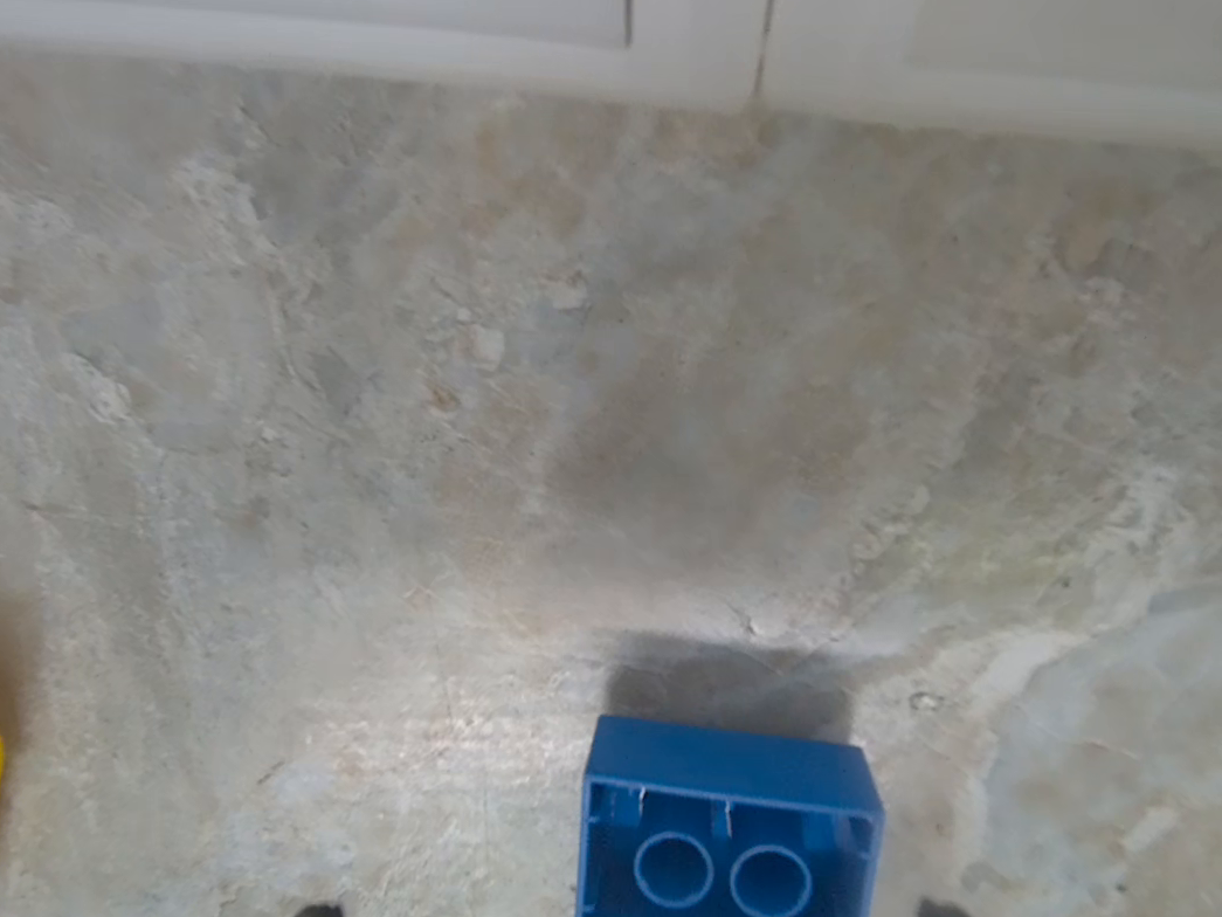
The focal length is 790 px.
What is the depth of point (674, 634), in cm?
14.5
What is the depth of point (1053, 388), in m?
0.129
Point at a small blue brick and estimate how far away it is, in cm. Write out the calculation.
Position in the image: (731, 835)
Edges: (583, 829), (874, 870)
Apparent span = sqrt((874 - 583)**2 + (870 - 829)**2) = 294 px
Physical span ~ 4.8 cm
Depth = focal length * physical span / apparent span = 790 * 4.8 / 294 = 12.9 cm
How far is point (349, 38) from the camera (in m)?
0.097
